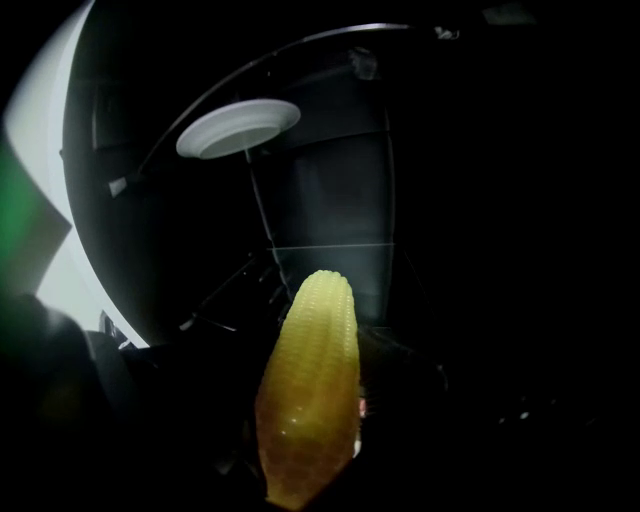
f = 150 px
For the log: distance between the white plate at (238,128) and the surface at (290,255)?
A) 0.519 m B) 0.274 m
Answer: B
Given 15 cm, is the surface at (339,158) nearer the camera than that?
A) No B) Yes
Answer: A
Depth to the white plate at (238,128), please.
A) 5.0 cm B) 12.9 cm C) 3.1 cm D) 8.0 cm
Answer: B
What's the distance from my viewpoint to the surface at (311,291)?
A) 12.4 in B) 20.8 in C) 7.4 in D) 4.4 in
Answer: D
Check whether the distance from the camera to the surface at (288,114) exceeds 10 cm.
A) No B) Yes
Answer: B
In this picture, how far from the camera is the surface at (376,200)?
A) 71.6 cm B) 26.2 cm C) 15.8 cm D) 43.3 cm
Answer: B
